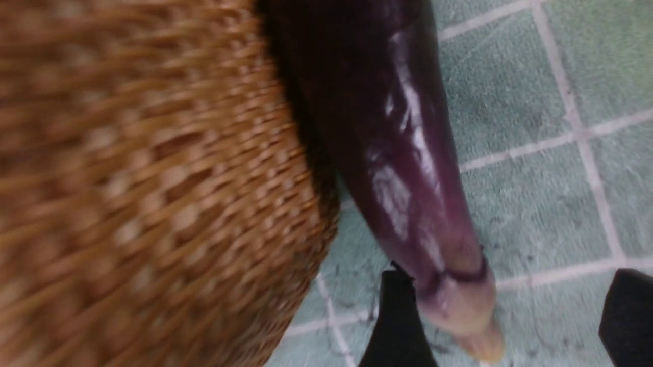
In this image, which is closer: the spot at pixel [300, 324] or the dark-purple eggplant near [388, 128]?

the dark-purple eggplant near [388, 128]

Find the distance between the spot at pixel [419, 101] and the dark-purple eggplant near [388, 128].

about 0.9 cm

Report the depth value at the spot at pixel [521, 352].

about 14.8 cm

